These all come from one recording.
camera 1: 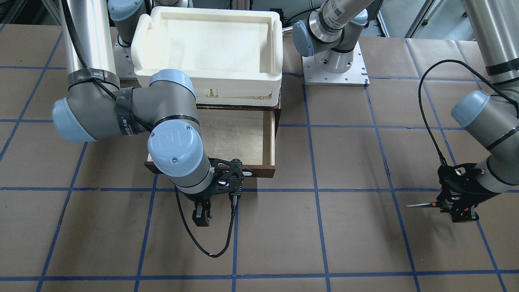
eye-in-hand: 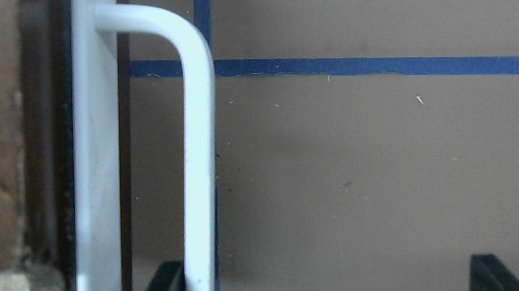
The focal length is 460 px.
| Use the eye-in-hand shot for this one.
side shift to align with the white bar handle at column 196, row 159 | 4 centimetres to the left |
